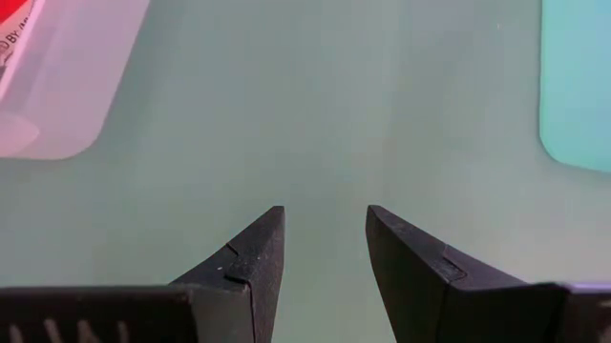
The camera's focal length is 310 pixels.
the spot at pixel <562, 90> camera depth: 17.5 centimeters.
3D dist the spot at pixel <562, 90> to the spot at pixel <444, 272>: 17.6 centimeters.
camera depth of the spot at pixel <444, 272>: 6.4 centimeters.
depth of the spot at pixel <214, 26>: 16.4 centimeters.
nearer of the spot at pixel <105, 156> and the spot at pixel <467, 249>: The spot at pixel <105, 156>.
range to the spot at pixel <195, 40>: 16.1 centimeters.
